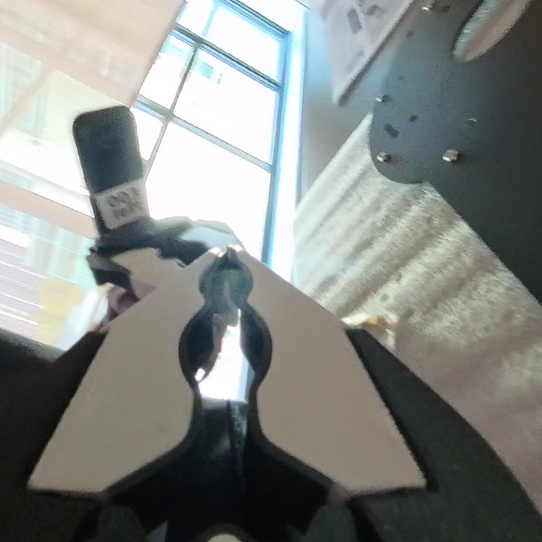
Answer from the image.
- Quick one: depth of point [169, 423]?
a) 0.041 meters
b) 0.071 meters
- b
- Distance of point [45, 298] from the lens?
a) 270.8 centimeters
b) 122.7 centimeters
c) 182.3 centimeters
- c
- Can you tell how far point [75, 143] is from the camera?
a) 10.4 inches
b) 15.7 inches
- a
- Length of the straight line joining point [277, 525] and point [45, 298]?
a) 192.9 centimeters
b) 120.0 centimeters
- a
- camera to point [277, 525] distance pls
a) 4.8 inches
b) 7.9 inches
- b
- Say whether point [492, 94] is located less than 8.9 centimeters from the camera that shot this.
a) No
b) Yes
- a
